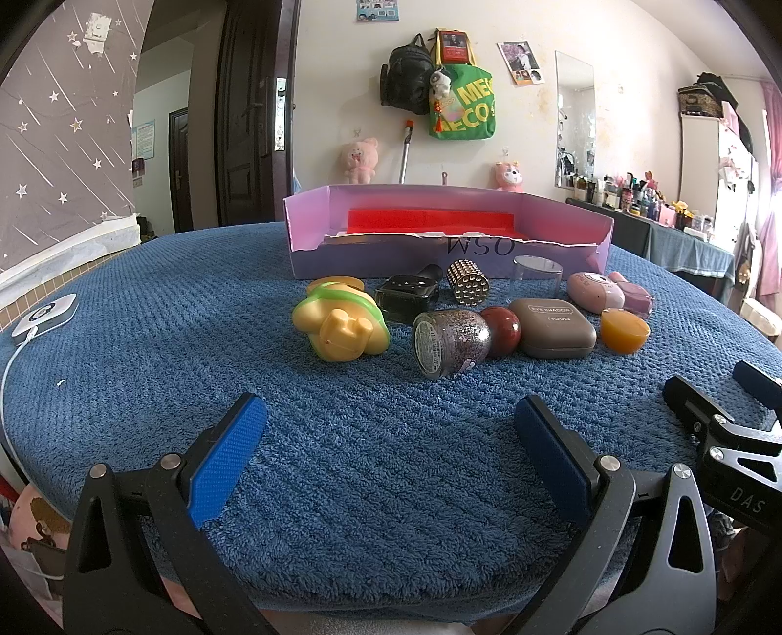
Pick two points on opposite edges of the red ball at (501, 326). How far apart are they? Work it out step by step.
Actual span ≈ 2.6 cm
Endpoints: (498, 306), (507, 356)
Apparent span = √((507 - 498)² + (356 - 306)²) = 51 px
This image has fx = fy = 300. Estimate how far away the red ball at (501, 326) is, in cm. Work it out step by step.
Depth = focal length · actual span / apparent span = 300 · 2.6 / 51 = 15.3 cm
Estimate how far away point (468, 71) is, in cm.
102.6
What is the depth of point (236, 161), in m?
0.987
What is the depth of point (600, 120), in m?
1.236
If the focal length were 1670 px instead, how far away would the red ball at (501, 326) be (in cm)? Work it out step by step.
Depth = focal length · actual span / apparent span = 1670 · 2.6 / 51 = 85.1 cm
